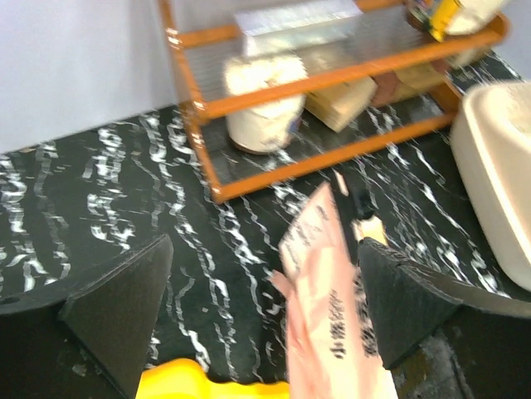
Question: what's the side-to-side gap from the fingers to the bag near (x=328, y=332)
Report lengths in mm.
Answer: Looks like 60 millimeters right.

Question: tcp to the bag near (x=328, y=332) along the approach axis, how far
Report lengths in mm.
Answer: Around 24 millimeters forward.

Question: from the fingertips, is the scoop near (x=199, y=386) under 600 millimeters away
Answer: yes

Question: Along the line the hand is pointing, how far ahead of the fingertips does the shelf rack near (x=348, y=75) lie? Report lengths in mm.
Answer: 320 millimeters in the pointing direction.

